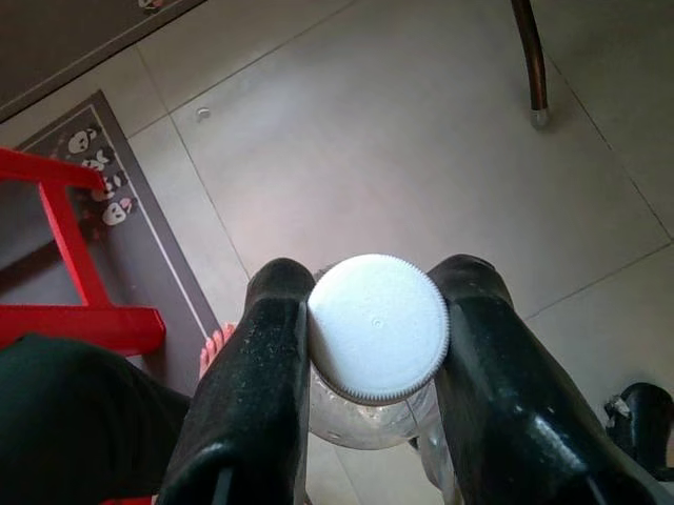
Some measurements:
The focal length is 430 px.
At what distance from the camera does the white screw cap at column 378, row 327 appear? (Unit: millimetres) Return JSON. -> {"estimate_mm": 77}
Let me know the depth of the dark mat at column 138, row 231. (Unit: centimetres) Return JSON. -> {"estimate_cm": 74.6}
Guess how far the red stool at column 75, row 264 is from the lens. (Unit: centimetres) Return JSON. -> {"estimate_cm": 61.6}
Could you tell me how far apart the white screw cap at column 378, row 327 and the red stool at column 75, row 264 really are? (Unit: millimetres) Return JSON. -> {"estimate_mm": 666}
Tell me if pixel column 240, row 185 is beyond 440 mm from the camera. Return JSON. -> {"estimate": true}
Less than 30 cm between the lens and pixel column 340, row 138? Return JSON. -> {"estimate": false}
